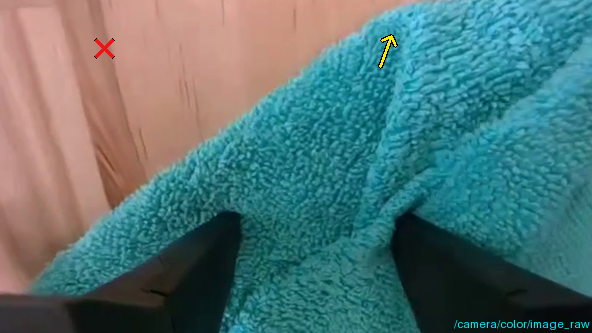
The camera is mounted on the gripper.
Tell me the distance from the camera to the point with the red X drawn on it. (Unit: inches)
3.4
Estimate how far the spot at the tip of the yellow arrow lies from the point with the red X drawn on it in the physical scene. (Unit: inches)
2.8
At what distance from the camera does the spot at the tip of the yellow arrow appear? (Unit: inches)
3.4
